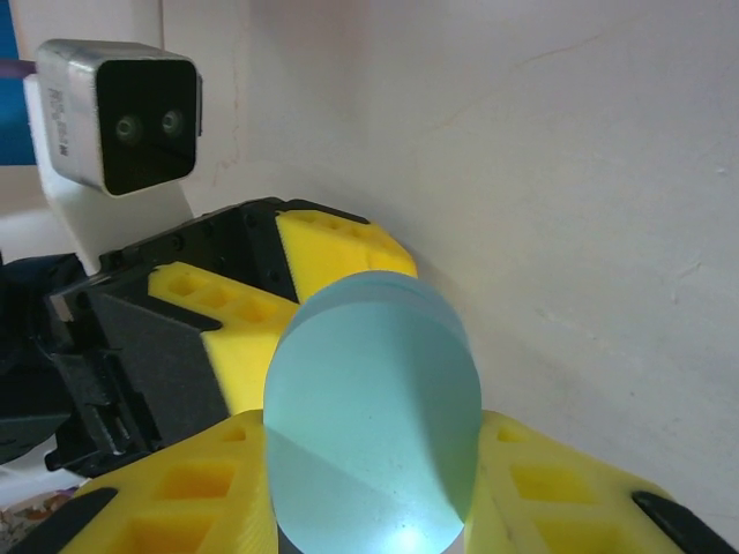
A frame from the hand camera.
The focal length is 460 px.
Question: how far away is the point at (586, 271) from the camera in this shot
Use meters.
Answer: 0.150 m

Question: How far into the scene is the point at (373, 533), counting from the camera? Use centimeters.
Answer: 8.0 cm

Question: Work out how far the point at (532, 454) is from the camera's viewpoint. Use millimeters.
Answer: 73 mm

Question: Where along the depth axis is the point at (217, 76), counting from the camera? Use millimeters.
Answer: 378 mm

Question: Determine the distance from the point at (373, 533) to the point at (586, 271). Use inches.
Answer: 4.3 in

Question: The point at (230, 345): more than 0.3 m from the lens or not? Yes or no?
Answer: no

